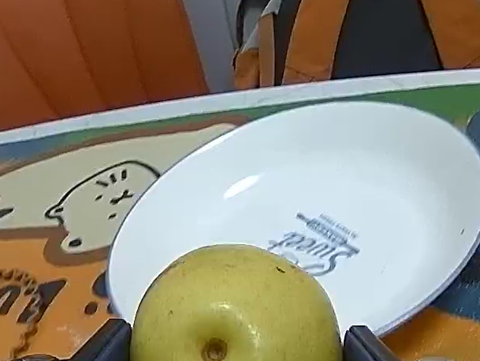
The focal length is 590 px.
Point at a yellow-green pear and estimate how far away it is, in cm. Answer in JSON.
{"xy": [236, 354], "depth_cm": 11.9}
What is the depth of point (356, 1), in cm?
69.0
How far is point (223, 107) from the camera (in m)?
0.524
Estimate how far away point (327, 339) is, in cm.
12.8
